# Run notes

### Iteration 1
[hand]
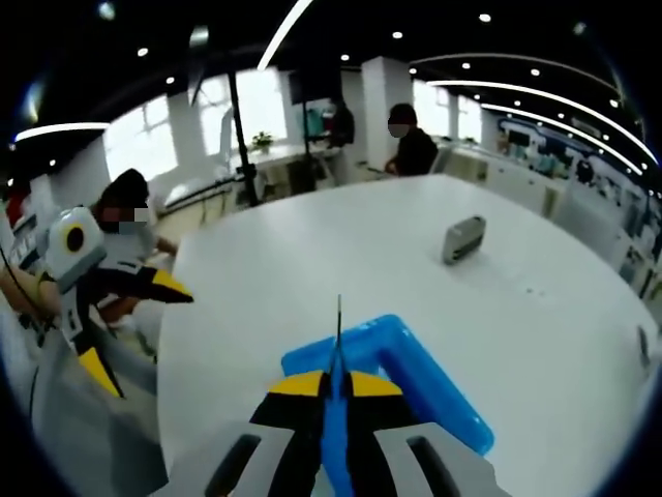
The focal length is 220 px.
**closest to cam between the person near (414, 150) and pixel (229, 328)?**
Pixel (229, 328)

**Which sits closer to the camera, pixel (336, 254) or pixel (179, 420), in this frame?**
Pixel (179, 420)


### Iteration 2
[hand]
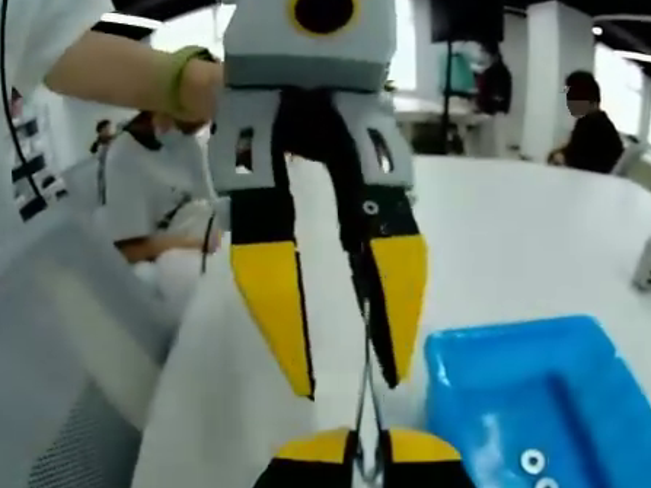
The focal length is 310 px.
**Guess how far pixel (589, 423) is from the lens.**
114 millimetres

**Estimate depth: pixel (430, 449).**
72 millimetres

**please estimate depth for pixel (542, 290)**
247 millimetres

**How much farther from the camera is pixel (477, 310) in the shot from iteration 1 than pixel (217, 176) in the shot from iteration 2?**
166 millimetres

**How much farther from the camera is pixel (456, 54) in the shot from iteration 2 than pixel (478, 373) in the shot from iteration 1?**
1279 millimetres

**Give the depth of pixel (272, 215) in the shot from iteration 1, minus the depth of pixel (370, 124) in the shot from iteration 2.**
465 millimetres

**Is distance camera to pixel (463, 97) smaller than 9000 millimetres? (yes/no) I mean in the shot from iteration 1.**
Yes

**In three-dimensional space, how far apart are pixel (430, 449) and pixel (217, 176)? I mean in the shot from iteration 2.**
114 millimetres

